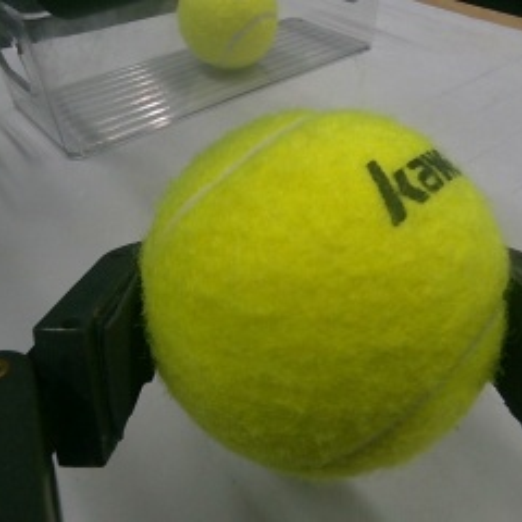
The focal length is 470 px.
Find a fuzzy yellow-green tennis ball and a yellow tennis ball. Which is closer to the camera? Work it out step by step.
Fuzzy yellow-green tennis ball: pixel (325, 270), depth ≈ 5.0 cm
Yellow tennis ball: pixel (227, 27), depth ≈ 28.5 cm
Comparison: 5.0 < 28.5
Closer to the camera: fuzzy yellow-green tennis ball
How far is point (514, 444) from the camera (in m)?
0.14
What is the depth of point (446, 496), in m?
0.13
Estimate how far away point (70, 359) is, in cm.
6.2
